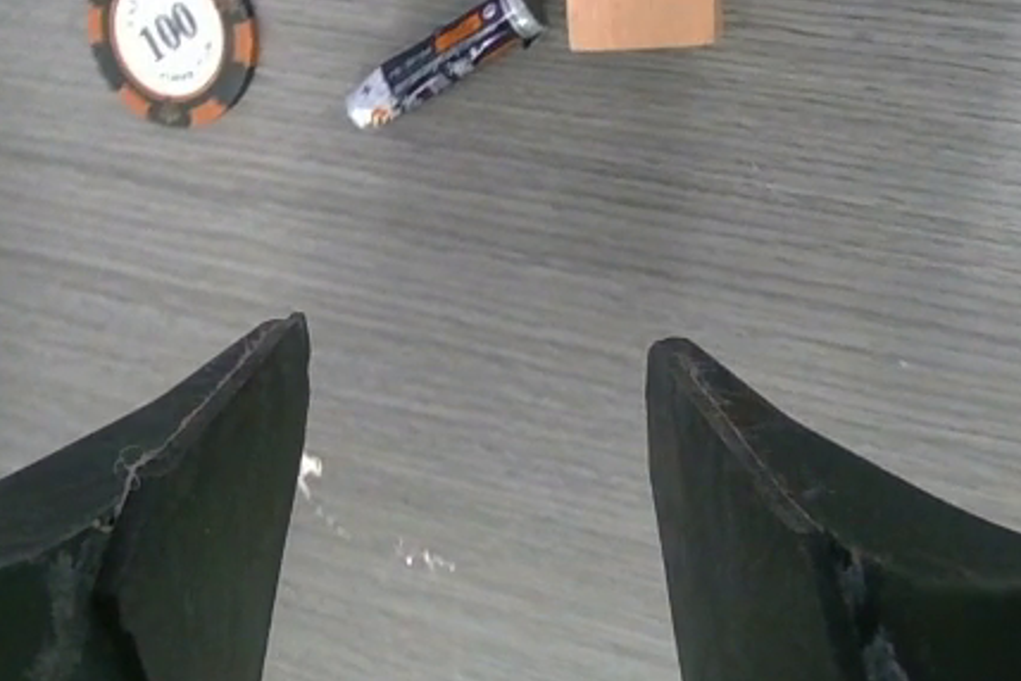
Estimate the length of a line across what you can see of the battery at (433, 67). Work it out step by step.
Actual size ≈ 4.4 cm
Opposite edges: (351, 120), (540, 0)
Size in the image = sqrt((540 - 351)^2 + (120 - 0)^2) = 224 px
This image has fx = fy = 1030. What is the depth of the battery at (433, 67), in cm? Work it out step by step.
Depth = focal length * actual size / size in the image = 1030 * 4.4 / 224 = 20.2 cm
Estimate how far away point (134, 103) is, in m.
0.22
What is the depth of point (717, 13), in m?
0.17
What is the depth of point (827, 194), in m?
0.18
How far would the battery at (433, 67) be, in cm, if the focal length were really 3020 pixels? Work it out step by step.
Depth = focal length * actual size / size in the image = 3020 * 4.4 / 224 = 59.3 cm
